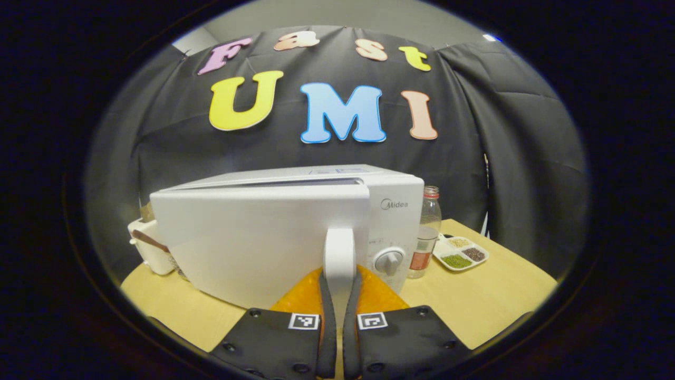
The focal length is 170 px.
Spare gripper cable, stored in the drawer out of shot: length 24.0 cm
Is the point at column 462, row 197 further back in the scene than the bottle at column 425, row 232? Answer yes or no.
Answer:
yes
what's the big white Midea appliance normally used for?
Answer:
Heating up food
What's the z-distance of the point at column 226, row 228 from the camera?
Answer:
Roughly 15.1cm from the viewpoint.
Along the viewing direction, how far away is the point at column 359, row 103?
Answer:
About 62.4cm from the camera.
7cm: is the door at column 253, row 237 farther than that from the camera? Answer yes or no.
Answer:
yes
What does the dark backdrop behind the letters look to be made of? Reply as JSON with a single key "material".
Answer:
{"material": "fabric"}
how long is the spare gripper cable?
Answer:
24.0 cm
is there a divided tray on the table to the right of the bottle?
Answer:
Yes, there is
